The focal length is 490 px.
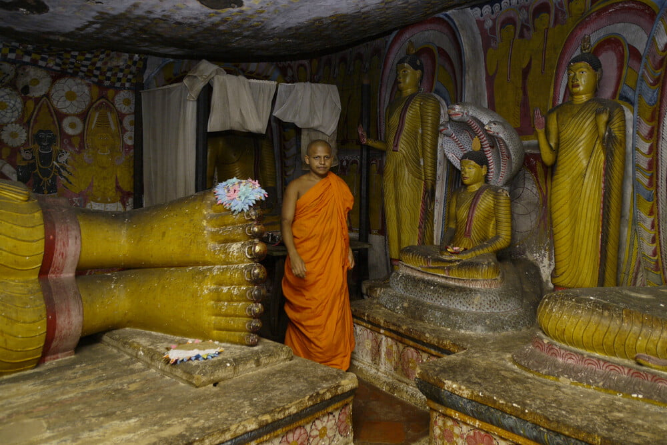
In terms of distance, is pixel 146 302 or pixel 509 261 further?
pixel 509 261

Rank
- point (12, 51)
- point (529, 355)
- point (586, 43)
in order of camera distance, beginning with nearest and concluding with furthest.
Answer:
1. point (529, 355)
2. point (586, 43)
3. point (12, 51)

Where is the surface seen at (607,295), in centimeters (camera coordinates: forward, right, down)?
(238, 134, 36)

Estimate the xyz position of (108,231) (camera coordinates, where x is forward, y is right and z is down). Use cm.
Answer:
(265, -122, 5)

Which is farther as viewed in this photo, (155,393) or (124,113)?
(124,113)

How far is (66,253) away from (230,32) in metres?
3.25

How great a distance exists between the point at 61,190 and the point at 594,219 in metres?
5.38

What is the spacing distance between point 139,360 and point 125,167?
4073mm

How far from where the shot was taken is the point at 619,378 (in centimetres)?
214

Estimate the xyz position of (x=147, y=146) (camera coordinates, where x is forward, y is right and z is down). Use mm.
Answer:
(5598, -2137, -872)

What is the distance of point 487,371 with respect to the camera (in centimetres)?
242

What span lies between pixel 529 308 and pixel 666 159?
1398 millimetres

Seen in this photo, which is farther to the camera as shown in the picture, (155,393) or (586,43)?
(586,43)

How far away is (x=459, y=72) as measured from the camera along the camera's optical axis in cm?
475

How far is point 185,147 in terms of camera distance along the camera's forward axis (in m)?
4.85

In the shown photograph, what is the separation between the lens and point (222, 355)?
2.33 m

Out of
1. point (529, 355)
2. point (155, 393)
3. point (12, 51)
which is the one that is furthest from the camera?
point (12, 51)

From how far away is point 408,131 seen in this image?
4742mm

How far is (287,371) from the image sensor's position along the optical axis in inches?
92.0

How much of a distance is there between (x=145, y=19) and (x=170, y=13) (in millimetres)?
305

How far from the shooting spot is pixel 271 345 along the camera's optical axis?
2.54m

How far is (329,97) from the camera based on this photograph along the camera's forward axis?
17.5 feet

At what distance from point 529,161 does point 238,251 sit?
2881mm
